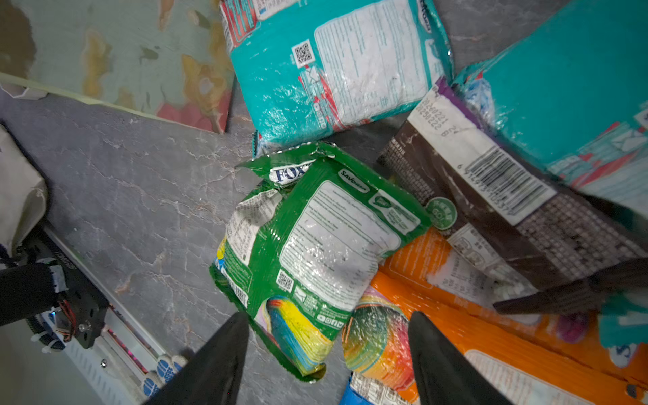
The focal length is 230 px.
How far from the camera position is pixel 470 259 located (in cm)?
11.3

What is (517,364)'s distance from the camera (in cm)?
11.2

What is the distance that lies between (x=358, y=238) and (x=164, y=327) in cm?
26.6

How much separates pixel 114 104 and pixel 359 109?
0.146m

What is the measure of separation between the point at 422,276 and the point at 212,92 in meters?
0.198

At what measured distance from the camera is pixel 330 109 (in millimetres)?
150

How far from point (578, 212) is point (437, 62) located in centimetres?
9.9

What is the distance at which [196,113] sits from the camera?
17.9cm

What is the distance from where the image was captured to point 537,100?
110 millimetres

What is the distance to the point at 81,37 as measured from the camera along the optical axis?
0.351ft

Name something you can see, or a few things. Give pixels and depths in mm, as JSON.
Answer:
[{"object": "green packet", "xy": [316, 245], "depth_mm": 131}, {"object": "brown bar", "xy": [491, 203], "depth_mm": 104}]

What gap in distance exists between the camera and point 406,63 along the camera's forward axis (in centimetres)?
13.8

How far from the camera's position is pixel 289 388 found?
20.0cm

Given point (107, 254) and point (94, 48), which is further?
point (107, 254)

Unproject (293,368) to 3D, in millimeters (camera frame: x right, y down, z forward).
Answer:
(-24, 114, 159)

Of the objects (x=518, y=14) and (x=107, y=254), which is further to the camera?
(x=107, y=254)

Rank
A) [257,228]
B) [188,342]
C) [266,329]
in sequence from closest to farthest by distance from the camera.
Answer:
1. [257,228]
2. [266,329]
3. [188,342]

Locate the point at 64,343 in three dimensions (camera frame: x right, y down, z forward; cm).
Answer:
(-35.3, 18.7, 30.5)
